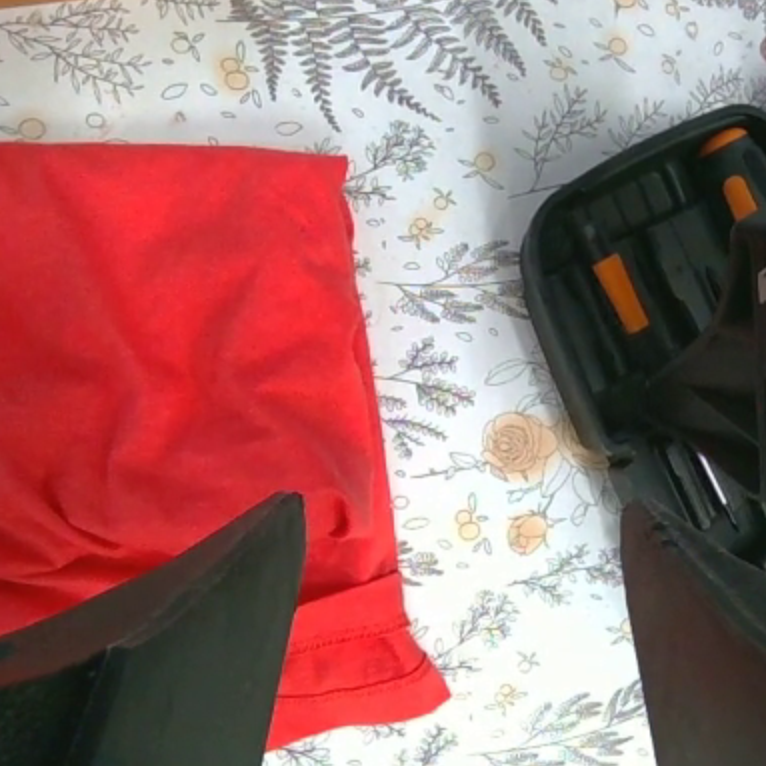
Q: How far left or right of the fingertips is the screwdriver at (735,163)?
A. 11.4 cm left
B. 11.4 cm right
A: B. 11.4 cm right
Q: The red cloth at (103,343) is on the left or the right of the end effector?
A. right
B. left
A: B. left
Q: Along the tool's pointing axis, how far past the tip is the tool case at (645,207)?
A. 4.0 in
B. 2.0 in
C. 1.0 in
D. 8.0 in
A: D. 8.0 in
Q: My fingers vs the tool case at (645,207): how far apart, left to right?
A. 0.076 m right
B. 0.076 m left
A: A. 0.076 m right
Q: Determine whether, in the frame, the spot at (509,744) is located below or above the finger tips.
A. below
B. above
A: A. below
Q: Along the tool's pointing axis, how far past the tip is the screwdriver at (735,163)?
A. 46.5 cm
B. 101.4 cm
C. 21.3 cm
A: C. 21.3 cm
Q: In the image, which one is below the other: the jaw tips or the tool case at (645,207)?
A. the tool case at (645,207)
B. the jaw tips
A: B. the jaw tips
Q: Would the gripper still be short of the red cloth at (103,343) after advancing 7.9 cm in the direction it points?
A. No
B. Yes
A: B. Yes
